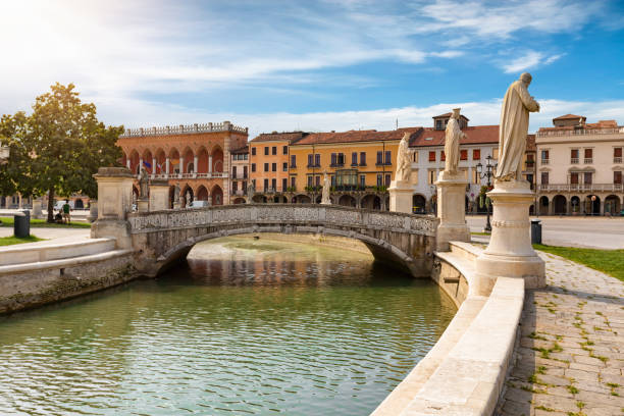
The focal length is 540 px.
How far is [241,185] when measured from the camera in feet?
232

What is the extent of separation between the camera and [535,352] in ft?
18.1

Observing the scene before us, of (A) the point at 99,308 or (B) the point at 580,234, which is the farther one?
(B) the point at 580,234

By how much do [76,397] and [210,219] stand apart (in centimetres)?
1079

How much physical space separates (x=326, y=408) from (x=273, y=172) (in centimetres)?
6196

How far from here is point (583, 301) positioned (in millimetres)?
8188

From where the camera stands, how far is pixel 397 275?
19.0 meters

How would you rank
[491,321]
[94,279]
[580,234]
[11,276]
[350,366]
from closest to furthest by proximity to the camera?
1. [491,321]
2. [350,366]
3. [11,276]
4. [94,279]
5. [580,234]

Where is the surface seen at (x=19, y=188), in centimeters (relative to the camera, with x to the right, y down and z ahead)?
(-1628, -111, 2983)

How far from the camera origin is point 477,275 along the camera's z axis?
9.31 m

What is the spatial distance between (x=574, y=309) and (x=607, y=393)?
11.2 feet

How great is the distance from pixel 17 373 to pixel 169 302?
599 cm

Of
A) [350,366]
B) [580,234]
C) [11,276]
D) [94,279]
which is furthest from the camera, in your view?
[580,234]

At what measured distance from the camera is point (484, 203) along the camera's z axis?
54.7 metres

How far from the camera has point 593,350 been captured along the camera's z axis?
18.3ft

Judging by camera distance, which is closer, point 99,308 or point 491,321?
point 491,321

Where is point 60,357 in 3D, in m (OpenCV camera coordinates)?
(-4.48, 2.66, 9.53)

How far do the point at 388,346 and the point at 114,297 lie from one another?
8543 millimetres

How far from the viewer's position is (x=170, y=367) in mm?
8859

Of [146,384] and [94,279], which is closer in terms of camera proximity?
[146,384]

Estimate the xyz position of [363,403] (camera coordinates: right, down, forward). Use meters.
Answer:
(0.69, 2.61, 7.16)

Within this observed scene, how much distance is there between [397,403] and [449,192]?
43.2 feet

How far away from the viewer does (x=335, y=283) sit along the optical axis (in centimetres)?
1742
